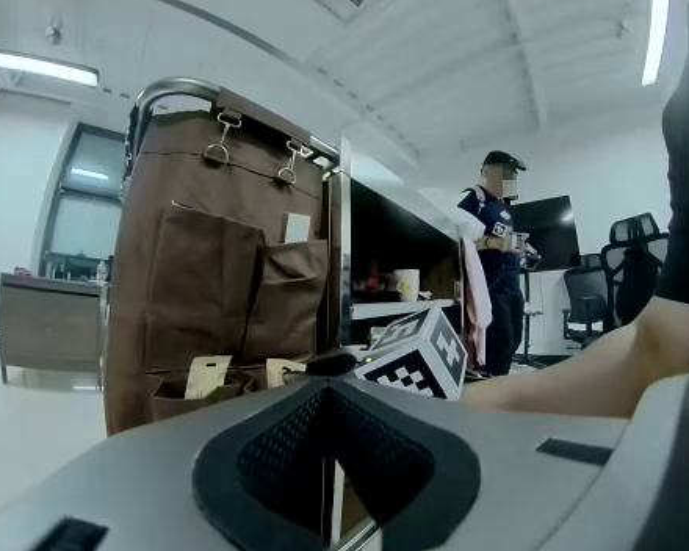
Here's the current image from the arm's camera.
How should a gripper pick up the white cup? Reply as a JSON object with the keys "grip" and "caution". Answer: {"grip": "close gently around the sides of the cup and lift it straight up", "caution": "keep it upright in case there is something inside, and avoid bumping the items beside it"}
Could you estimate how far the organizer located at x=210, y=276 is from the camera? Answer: 234mm
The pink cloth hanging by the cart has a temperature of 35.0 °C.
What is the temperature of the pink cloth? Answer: 35.0 °C
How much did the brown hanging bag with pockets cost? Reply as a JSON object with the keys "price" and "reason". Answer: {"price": null, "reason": "the photo does not show what the bag cost"}
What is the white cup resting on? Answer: A white shelf of the cart
